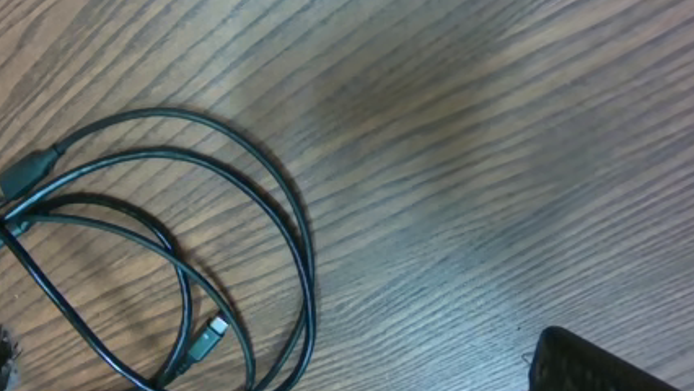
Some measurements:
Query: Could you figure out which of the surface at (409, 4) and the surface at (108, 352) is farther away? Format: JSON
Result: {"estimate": "surface at (108, 352)"}
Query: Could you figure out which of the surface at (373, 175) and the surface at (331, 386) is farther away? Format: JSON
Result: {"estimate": "surface at (331, 386)"}
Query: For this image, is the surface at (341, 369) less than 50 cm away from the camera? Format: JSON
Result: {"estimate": true}
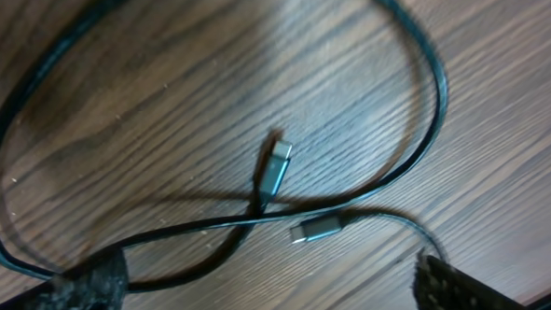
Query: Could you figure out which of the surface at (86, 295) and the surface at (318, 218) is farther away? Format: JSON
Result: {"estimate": "surface at (318, 218)"}
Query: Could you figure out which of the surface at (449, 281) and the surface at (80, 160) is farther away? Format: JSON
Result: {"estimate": "surface at (80, 160)"}
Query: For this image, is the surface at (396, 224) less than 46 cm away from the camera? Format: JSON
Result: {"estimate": true}
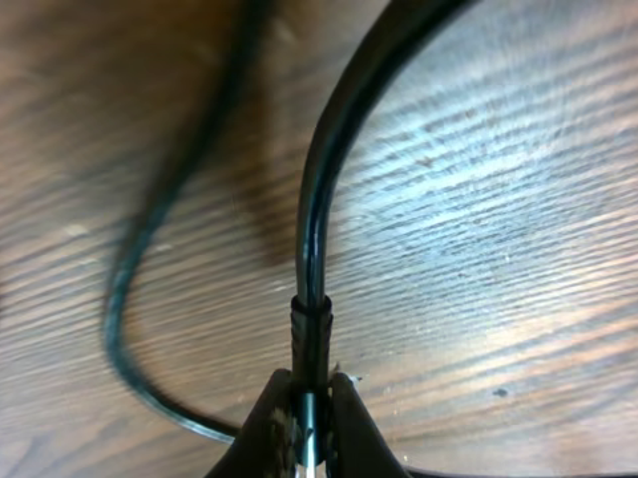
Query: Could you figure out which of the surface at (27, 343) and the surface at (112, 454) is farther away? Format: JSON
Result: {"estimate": "surface at (112, 454)"}
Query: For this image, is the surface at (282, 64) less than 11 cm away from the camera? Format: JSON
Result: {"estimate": true}
